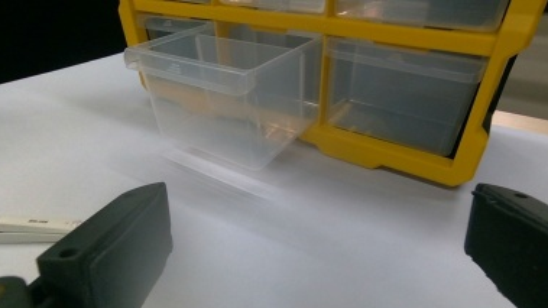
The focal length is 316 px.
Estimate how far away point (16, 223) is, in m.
0.208
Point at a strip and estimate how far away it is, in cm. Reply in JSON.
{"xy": [29, 229], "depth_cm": 20.8}
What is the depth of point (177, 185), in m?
0.264
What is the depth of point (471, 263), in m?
0.199
